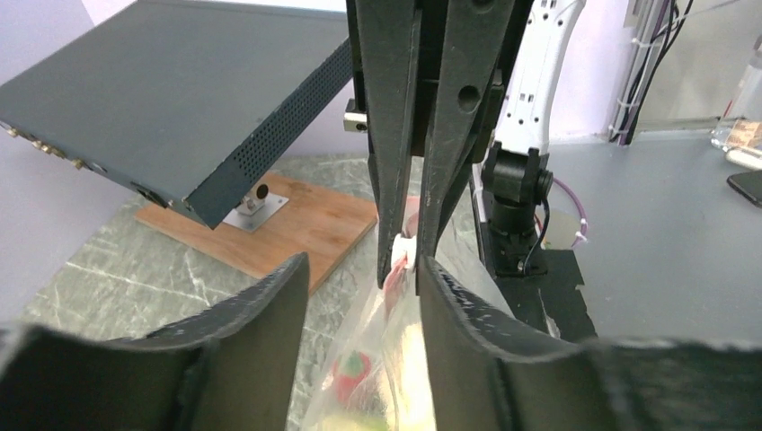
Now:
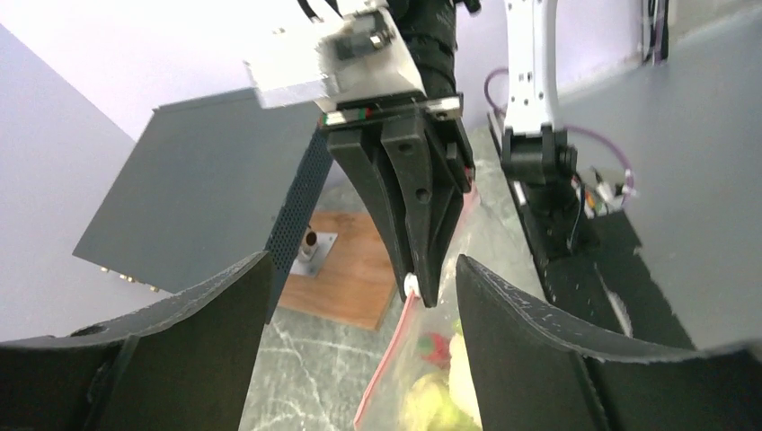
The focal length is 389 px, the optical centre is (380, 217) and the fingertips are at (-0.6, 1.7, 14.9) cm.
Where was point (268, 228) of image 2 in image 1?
[249, 129]
